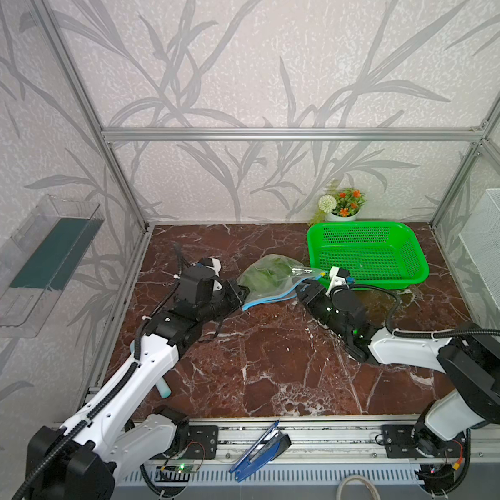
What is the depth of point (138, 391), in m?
0.468
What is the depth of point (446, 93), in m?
0.890
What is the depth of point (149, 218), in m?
1.251
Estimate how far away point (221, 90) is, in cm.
87.8
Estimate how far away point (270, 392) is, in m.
0.828
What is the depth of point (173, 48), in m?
0.802
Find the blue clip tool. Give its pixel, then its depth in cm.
(268, 444), 72.4 cm
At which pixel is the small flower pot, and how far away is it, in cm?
(345, 205), 109.1 cm
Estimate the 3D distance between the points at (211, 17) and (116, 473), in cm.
95.4
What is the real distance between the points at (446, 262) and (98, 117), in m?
1.264
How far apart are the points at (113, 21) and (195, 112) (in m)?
0.273
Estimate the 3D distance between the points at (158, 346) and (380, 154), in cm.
90.9
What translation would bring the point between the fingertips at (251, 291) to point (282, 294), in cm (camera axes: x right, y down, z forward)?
8.1, 1.1, 1.0
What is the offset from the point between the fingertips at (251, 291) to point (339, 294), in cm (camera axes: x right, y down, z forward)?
20.5, -0.6, -10.7
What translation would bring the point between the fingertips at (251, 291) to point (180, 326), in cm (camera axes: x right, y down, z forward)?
-10.9, 3.2, -23.3
